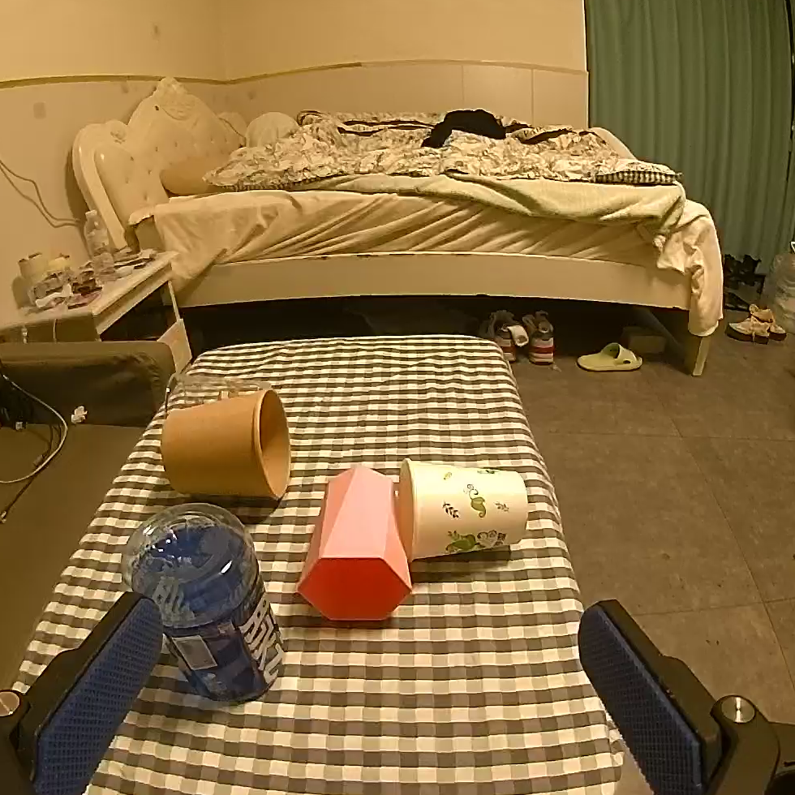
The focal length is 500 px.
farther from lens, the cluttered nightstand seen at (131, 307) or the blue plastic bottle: cluttered nightstand
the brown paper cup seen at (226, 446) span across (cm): 7.5
